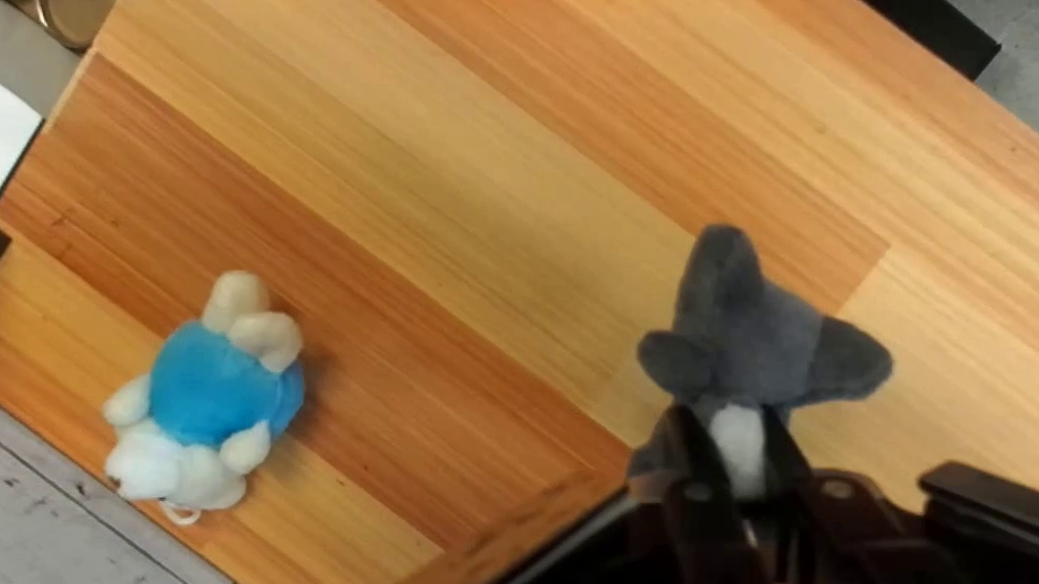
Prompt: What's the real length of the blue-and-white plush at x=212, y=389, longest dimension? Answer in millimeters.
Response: around 67 mm

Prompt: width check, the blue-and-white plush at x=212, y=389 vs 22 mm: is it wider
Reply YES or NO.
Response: YES

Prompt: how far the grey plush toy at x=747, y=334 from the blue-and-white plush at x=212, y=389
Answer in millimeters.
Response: around 143 mm

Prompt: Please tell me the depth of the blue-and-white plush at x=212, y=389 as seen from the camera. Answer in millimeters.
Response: around 208 mm

